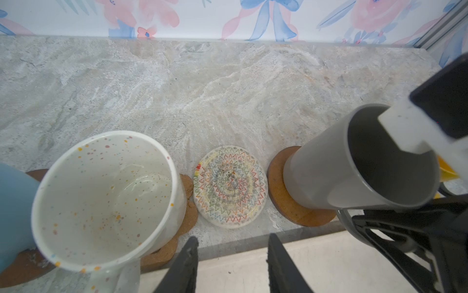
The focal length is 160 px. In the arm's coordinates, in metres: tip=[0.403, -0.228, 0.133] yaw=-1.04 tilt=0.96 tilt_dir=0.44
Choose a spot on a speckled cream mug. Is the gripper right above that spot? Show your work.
Speckled cream mug: at (109, 204)
Going straight down, the gripper lands at: (216, 244)
Gap right in the picture ≈ -0.121 m
Gap up in the picture ≈ 0.036 m
Picture right, in the arm's axes = (cos(yaw), sin(yaw)) = (cos(-1.04), sin(-1.04)) = (0.506, -0.862)
Picture up, in the arm's axes = (-sin(yaw), cos(yaw)) = (0.862, 0.506)
Move = gap right * picture right + gap up * picture up = -0.121 * (0.506, -0.862) + 0.036 * (0.862, 0.506) = (-0.030, 0.123) m
Target = tip + move = (0.403, -0.228) + (-0.030, 0.123) = (0.373, -0.105) m
Distance to move = sqrt((-0.030)^2 + 0.123^2) = 0.127 m
Lined up (within 0.02 m)? 0.127 >= 0.02, so no
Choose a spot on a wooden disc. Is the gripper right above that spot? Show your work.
Wooden disc: at (303, 216)
Going straight down, the gripper lands at: (216, 244)
Gap right in the picture ≈ 0.112 m
Gap up in the picture ≈ 0.028 m
Picture right, in the arm's axes = (cos(yaw), sin(yaw)) = (cos(-1.04), sin(-1.04)) = (0.506, -0.862)
Picture up, in the arm's axes = (-sin(yaw), cos(yaw)) = (0.862, 0.506)
Move = gap right * picture right + gap up * picture up = 0.112 * (0.506, -0.862) + 0.028 * (0.862, 0.506) = (0.081, -0.082) m
Target = tip + move = (0.403, -0.228) + (0.081, -0.082) = (0.484, -0.310) m
Distance to move = sqrt(0.081^2 + (-0.082)^2) = 0.115 m
Lined up (within 0.02 m)? 0.115 >= 0.02, so no
